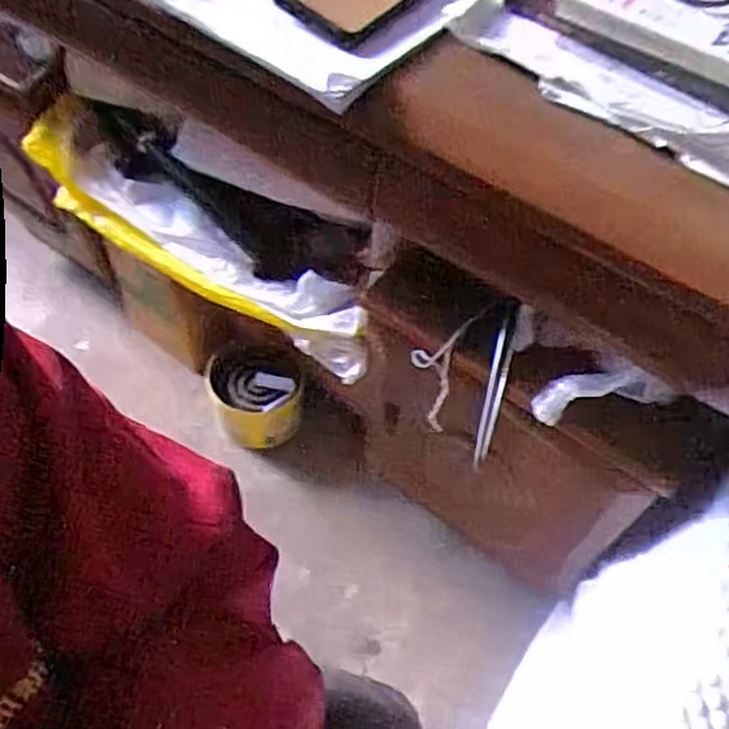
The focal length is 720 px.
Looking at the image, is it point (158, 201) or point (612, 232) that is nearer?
point (612, 232)

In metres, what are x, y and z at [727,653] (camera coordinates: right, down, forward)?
(0.243, 0.194, 0.486)

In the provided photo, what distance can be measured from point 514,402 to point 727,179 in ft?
0.823

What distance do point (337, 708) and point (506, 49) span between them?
1.468ft

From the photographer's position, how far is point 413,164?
1.594ft

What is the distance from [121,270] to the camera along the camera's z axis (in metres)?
1.078

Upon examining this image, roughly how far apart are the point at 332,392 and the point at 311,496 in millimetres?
155

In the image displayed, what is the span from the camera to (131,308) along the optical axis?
1.089 m

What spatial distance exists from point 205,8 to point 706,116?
34.9 cm

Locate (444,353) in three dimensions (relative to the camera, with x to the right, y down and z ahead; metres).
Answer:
(0.069, -0.010, 0.627)

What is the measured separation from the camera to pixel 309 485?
1.042 m

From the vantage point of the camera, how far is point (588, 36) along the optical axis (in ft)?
1.561

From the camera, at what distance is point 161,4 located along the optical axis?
0.524 m

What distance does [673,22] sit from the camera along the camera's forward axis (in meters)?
0.467

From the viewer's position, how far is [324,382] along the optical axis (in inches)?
40.02

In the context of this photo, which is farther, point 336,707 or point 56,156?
point 56,156

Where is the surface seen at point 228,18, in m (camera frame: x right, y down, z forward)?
(-0.096, -0.244, 0.512)

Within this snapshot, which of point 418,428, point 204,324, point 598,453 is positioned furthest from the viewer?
point 204,324

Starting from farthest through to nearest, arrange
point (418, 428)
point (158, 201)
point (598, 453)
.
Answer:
1. point (418, 428)
2. point (158, 201)
3. point (598, 453)

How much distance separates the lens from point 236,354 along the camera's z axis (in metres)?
1.056

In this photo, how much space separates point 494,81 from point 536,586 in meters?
0.655

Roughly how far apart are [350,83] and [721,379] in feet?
0.982

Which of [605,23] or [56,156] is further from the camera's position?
[56,156]
